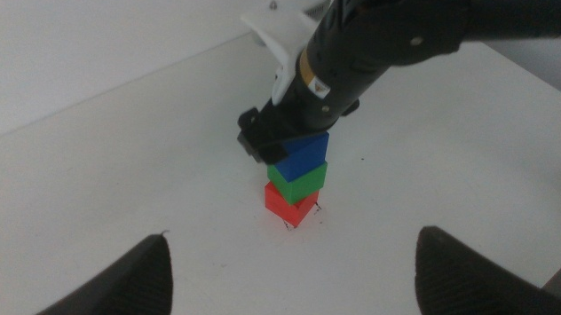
What is the distance between the spot at (485, 146) and the spot at (480, 266), measured point to point, in inches?
=> 22.8
What is the distance between the spot at (328, 273) and the spot at (179, 64), measured point to point, in inches?
=> 17.8
What is the distance between the spot at (554, 285) and the spot at (322, 170), measured point to point, in inches?
=> 12.1
Depth-wise, which is further back, the spot at (179, 64) or the spot at (322, 170)?
=> spot at (179, 64)
Tell me if the spot at (235, 216) is beyond 40 inches from the camera. Yes or no?
=> No
What's the z-distance of the spot at (485, 146) from the camera, in inches?
=> 23.9
Find the distance between the spot at (554, 285) and the camera. In inches, please.
=> 18.8
Check: the spot at (480, 266) nearer than 7 inches to camera? Yes or no?
=> Yes
